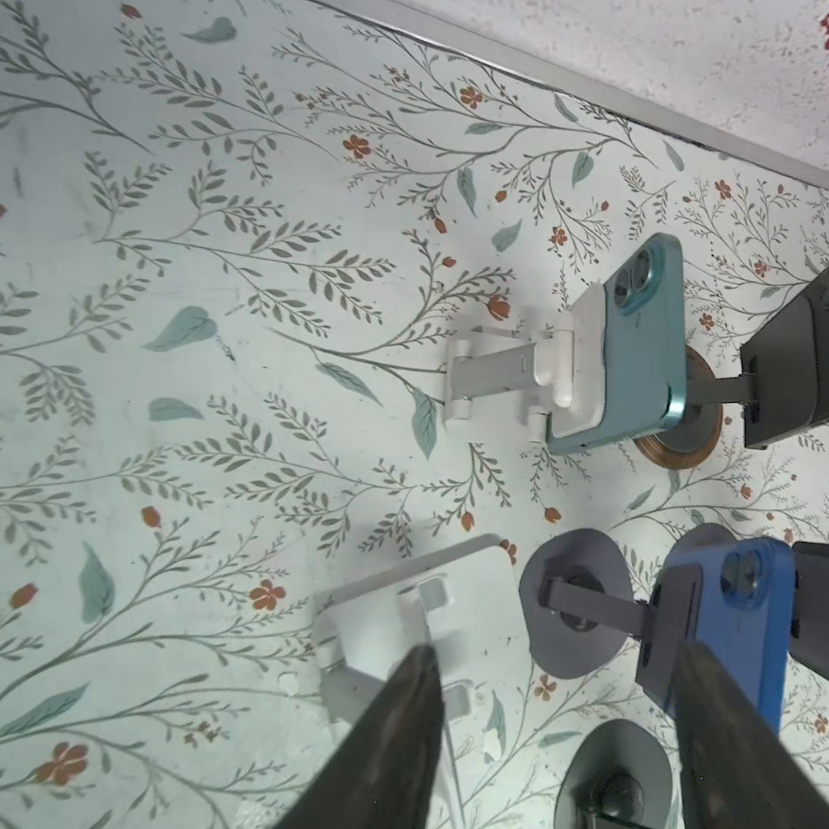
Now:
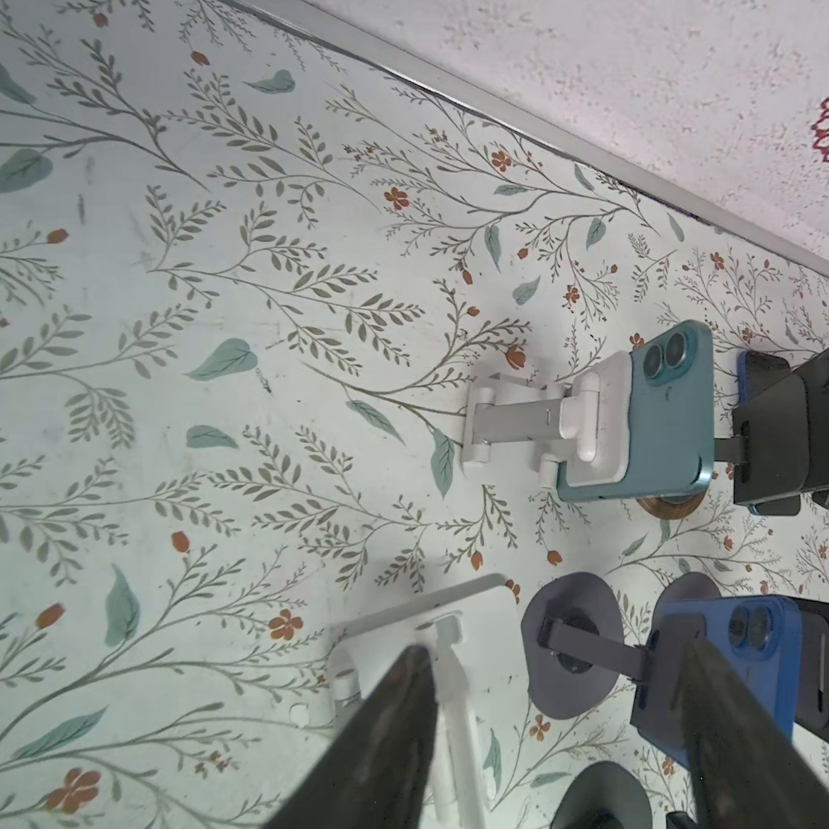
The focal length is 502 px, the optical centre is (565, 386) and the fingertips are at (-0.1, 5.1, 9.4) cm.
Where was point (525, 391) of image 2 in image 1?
[508, 342]
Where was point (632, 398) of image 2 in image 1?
[606, 333]
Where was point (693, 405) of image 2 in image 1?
[661, 329]
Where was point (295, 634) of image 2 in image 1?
[278, 604]
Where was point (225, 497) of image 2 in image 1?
[194, 469]
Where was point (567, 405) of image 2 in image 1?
[542, 349]
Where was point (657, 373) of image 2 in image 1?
[626, 300]
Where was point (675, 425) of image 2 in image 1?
[645, 354]
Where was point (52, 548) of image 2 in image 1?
[19, 529]
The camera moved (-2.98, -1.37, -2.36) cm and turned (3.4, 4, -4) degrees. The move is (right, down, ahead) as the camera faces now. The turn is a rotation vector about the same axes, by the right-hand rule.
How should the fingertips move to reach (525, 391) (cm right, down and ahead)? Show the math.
Match in image 1: (508, 342)
Lens distortion: small
Without the rotation = (508, 342) rotated by (-3.4, -4, 4) degrees = (475, 366)
Shift in x = 475 - 525 = -50 px
Pixels from centre = 475 - 565 = -90 px
Depth = (focal length × move right - pixels from centre × move ahead) / shift = (502 × (-2.98) - (-90) × (-2.36)) / (-50) = (-1495.96 - 212.4) / (-50) = -1708.36 / (-50) = 34.2 cm
Right of the camera = (x - centre x) × depth / focal length = (525 - 565) × 34.2 / 502 = -2.7 cm
Down from the camera = (y - centre y) × depth / focal length = (391 - 386) × 34.2 / 502 = 0.3 cm
From the fingertips = (right, down, depth) - fingertips = (-2.7, 0.3, 34.2) - (-0.1, 5.1, 9.4) = (-2.6, -4.8, 24.8) cm
Between the fingers? no
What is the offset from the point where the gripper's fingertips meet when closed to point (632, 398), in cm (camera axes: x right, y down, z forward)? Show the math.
Match in image 1: (606, 333)
Lens distortion: small
Without the rotation = (606, 333) rotated by (-3.4, -4, 4) degrees = (573, 365)
Shift in x = 573 - 632 = -59 px
Pixels from centre = 573 - 565 = 8 px
Depth = (focal length × move right - pixels from centre × move ahead) / shift = (502 × (-2.98) - 8 × (-2.36)) / (-59) = (-1495.96 - (-18.88)) / (-59) = -1477.08 / (-59) = 25.0 cm
Right of the camera = (x - centre x) × depth / focal length = (632 - 565) × 25.0 / 502 = 3.3 cm
Down from the camera = (y - centre y) × depth / focal length = (398 - 386) × 25.0 / 502 = 0.6 cm
From the fingertips = (right, down, depth) - fingertips = (3.3, 0.6, 25.0) - (-0.1, 5.1, 9.4) = (3.4, -4.5, 15.6) cm
Between the fingers? no
